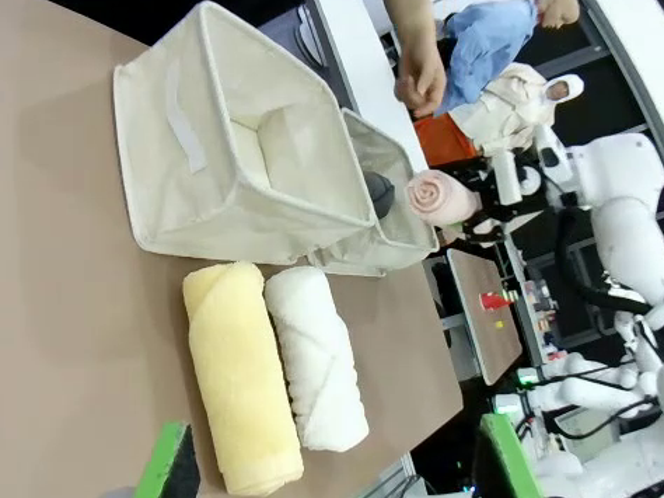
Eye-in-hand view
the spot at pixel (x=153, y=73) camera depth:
47.7 cm
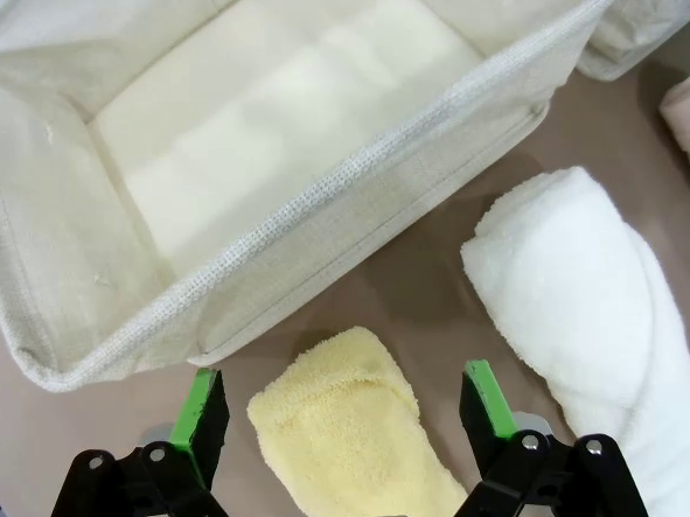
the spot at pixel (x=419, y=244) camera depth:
23.9 cm
